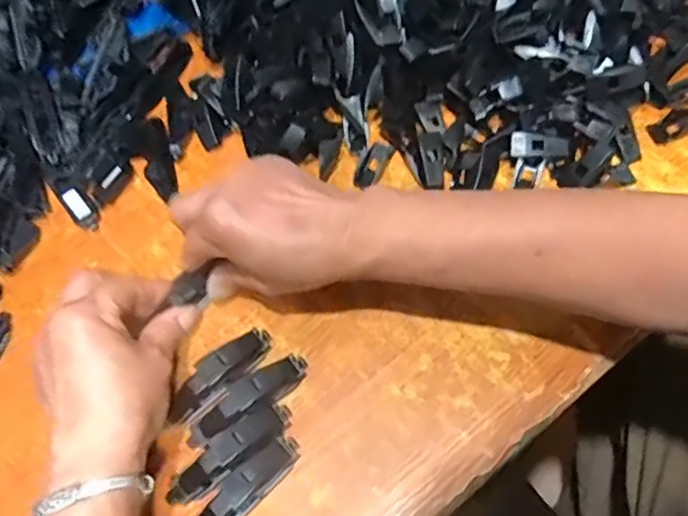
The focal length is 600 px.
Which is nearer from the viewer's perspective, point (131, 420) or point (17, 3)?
point (131, 420)

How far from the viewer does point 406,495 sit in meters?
0.345

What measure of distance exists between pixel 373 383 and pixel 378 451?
0.136ft

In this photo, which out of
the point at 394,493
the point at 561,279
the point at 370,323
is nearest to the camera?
the point at 561,279

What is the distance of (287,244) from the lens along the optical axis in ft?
1.109

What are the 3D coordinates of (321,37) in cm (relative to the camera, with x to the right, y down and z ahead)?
(-1.6, -15.9, 43.6)

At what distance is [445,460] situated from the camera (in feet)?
1.147

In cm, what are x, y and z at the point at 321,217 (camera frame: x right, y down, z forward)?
(-1.2, -2.2, 33.6)

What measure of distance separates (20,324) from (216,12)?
0.275 metres

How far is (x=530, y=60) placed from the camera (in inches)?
16.45

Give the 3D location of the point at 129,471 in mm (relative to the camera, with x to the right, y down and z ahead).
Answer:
(-107, 107, 308)

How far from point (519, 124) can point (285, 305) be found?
20.5 cm

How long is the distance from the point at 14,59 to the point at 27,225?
13.6 cm

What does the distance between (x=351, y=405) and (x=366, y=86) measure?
23.6 cm

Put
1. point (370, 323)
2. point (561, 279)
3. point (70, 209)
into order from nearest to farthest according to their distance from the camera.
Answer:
point (561, 279) < point (370, 323) < point (70, 209)

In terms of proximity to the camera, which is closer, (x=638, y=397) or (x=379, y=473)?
(x=379, y=473)

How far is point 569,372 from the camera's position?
362 mm

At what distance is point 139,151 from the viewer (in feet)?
1.585

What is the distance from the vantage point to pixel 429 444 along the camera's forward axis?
0.354 metres

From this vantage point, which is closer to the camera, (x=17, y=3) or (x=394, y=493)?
(x=394, y=493)

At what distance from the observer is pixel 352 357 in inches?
15.16

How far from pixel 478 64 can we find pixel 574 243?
7.37 inches

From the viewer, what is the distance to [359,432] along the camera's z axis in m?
0.364
